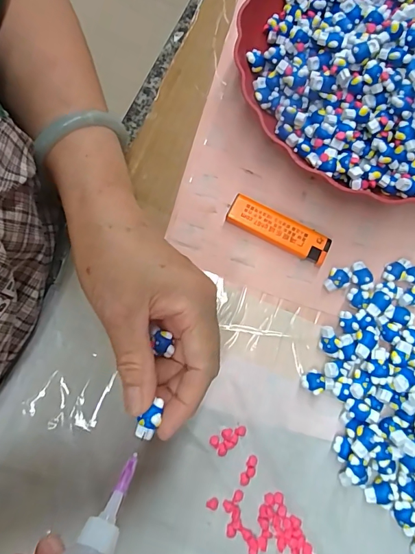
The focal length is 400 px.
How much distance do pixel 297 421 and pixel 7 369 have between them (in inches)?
8.19

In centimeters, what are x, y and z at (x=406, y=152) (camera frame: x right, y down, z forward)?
(14.7, -9.4, 27.5)

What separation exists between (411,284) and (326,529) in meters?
0.18

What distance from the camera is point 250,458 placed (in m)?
0.29

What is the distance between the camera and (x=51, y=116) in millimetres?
251

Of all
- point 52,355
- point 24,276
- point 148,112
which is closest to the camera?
point 24,276

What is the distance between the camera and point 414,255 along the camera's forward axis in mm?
307

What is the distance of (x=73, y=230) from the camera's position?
0.23 metres

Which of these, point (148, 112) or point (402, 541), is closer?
point (402, 541)

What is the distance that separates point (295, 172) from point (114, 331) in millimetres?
187

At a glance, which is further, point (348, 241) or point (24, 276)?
point (348, 241)

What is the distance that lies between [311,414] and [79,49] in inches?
12.32

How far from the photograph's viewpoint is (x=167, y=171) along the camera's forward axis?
1.025ft

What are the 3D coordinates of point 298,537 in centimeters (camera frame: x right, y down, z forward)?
(6.1, 16.6, 28.1)

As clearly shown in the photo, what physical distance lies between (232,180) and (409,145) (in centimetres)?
13.4

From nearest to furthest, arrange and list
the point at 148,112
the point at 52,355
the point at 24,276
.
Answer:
1. the point at 24,276
2. the point at 52,355
3. the point at 148,112

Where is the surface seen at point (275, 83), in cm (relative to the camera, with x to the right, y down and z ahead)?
(5.5, -15.6, 29.8)

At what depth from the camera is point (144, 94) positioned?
33.2 centimetres

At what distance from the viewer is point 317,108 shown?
0.961 ft

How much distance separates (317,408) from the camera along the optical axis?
0.29 metres

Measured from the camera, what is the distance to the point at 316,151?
292 millimetres

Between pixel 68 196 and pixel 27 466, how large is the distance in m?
0.19
